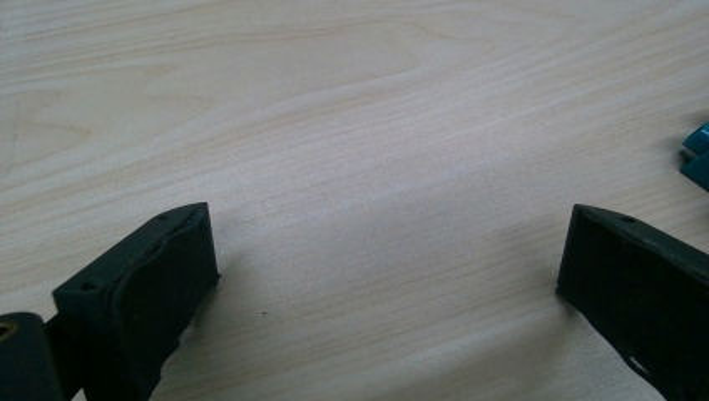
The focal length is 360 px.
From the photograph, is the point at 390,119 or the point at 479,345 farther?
the point at 390,119

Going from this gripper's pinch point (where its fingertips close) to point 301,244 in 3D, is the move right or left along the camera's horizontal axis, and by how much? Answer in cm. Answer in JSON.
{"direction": "left", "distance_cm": 2.4}

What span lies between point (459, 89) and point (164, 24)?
0.117 m

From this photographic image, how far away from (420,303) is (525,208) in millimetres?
43

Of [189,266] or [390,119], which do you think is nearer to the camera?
[189,266]

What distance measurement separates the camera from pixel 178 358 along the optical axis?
88mm

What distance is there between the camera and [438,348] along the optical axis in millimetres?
89

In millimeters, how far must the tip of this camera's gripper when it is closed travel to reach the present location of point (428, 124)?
36

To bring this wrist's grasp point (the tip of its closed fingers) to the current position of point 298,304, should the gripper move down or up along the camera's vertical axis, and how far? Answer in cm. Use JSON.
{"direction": "down", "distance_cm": 2.0}

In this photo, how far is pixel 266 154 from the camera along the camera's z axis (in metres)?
0.115

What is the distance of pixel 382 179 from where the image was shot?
110mm

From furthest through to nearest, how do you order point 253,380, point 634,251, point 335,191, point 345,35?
point 345,35
point 335,191
point 253,380
point 634,251

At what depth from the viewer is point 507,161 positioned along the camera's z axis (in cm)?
11.3

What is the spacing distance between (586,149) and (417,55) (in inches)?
2.58

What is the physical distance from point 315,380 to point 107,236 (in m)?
0.071

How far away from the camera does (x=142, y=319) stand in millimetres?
62

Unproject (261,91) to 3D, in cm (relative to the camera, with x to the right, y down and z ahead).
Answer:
(-3.2, -3.8, 12.7)

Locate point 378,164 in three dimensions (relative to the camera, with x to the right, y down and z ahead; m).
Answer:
(0.007, -0.011, 0.113)

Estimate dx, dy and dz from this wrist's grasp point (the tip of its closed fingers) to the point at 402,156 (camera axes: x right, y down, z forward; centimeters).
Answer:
(0.5, -2.1, 0.1)

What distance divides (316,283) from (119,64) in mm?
112

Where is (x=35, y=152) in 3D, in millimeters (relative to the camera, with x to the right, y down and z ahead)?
(-103, -16, 116)

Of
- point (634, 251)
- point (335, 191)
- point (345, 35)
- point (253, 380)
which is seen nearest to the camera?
point (634, 251)

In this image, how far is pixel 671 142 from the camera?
11.6cm

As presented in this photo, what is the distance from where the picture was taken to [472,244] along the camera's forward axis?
101mm

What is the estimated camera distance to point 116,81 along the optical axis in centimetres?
13.0

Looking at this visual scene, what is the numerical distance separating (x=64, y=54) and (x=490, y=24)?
0.163 meters
